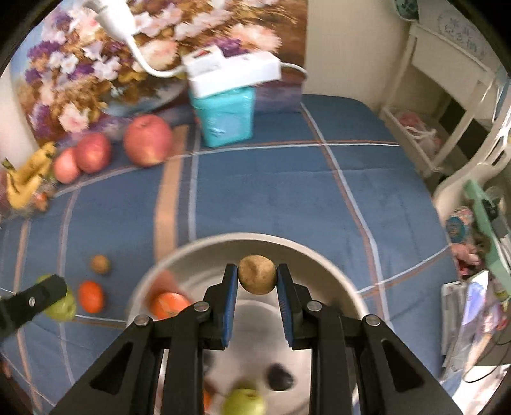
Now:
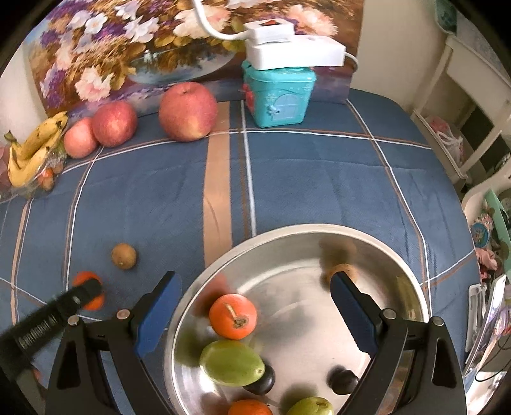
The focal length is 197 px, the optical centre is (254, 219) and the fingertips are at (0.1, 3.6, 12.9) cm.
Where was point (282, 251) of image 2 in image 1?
[210, 257]
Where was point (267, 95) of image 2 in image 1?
[208, 120]
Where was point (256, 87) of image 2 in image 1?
[199, 114]
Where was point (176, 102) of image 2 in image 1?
[136, 135]
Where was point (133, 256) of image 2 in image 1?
[107, 265]
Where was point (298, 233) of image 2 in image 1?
[220, 241]
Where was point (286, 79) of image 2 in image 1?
[222, 103]
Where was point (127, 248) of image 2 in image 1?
[103, 259]
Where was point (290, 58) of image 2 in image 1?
[225, 83]
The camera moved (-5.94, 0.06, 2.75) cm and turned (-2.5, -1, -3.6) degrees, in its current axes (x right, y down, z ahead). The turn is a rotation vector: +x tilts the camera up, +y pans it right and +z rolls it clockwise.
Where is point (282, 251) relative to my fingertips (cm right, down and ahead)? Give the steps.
Match in image 1: (210, 257)
Lens distortion: small
Without the rotation = (210, 257) rotated by (2.5, 1, 3.6) degrees = (212, 245)
Shift in x = 212 - 282 = -70 px
Pixels from centre = 212 - 254 = -42 px
Depth = (focal length * move right - pixels from centre * move ahead) / shift = (197 * (-5.94) - (-42) * 2.75) / (-70) = (-1170.18 - (-115.5)) / (-70) = -1054.68 / (-70) = 15.1 cm
Right of the camera = (x - centre x) * depth / focal length = (282 - 254) * 15.1 / 197 = 2.1 cm
Down from the camera = (y - centre y) * depth / focal length = (251 - 219) * 15.1 / 197 = 2.5 cm
From the fingertips = (right, down, depth) - fingertips = (2.1, 2.5, 15.1) - (0.1, 3.6, 12.9) = (2.0, -1.1, 2.2) cm
If I closed now, would that point be between the fingertips? no
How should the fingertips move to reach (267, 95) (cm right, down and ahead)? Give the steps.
Match in image 1: (208, 120)
Lens distortion: too large to triangulate
Estimated depth ~ 19.0 cm
Right of the camera ~ 1.4 cm
Down from the camera ~ -13.9 cm
From the fingertips = (right, down, depth) - fingertips = (1.4, -13.9, 19.0) - (0.1, 3.6, 12.9) = (1.3, -17.5, 6.1) cm
If I closed now, would that point be between the fingertips? no
